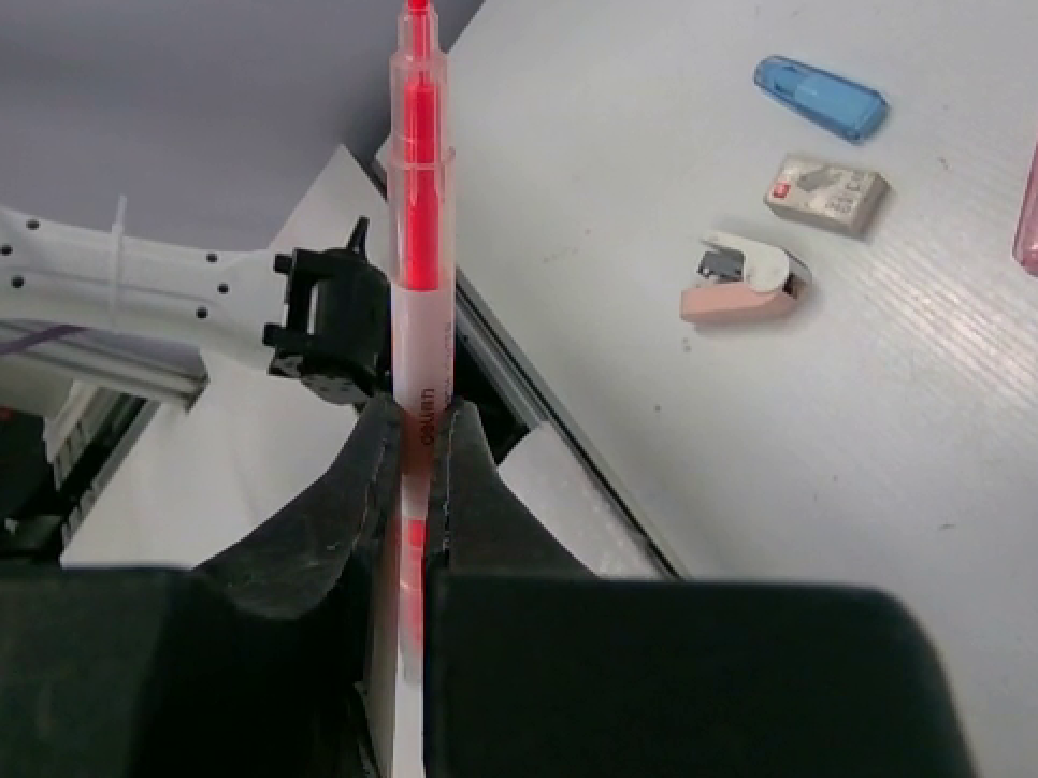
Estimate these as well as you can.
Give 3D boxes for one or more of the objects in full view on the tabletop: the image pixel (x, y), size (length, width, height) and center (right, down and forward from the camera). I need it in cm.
white eraser: [832, 196], [5.3, 3.4, 1.6], [16.3, -10.1, 45.2] cm
pink stapler: [744, 280], [6.3, 4.5, 2.7], [12.3, -5.9, 46.5] cm

